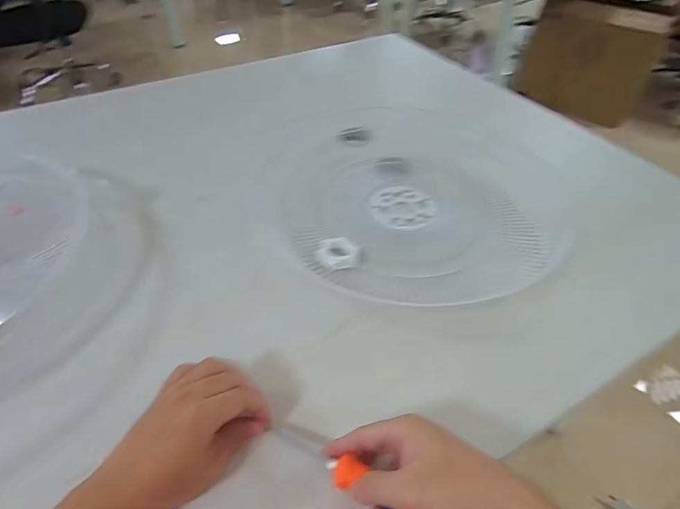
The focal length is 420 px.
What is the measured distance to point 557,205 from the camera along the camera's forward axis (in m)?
0.64

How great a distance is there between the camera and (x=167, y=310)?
0.53 meters

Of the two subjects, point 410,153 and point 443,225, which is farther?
point 410,153

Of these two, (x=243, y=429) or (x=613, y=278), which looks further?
(x=613, y=278)

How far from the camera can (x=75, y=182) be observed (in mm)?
607

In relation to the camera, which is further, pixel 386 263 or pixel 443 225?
pixel 443 225

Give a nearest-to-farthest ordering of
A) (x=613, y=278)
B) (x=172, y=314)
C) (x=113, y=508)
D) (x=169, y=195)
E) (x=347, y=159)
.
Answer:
(x=113, y=508)
(x=172, y=314)
(x=613, y=278)
(x=169, y=195)
(x=347, y=159)

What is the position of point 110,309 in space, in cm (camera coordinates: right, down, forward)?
(-27.7, 6.7, 51.3)

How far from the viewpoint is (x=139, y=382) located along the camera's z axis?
0.46m

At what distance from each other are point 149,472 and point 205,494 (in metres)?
0.06

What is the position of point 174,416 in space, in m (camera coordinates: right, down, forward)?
(-0.131, 0.129, 0.336)

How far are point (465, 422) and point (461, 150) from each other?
50.2 cm

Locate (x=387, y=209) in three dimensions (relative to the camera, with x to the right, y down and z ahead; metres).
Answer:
(0.072, -0.068, 0.646)

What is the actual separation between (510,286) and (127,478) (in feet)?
1.47

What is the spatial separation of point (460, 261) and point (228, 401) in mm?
351

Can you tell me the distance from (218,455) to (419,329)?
0.24 metres

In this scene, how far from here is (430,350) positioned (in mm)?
462

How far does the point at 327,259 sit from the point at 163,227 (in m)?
0.26

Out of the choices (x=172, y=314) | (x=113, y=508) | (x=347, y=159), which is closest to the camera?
(x=113, y=508)

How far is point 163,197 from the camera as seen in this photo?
2.154 ft

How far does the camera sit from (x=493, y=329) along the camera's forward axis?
49.2 centimetres

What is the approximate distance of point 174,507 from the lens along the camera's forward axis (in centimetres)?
34.6

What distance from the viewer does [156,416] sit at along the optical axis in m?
0.34
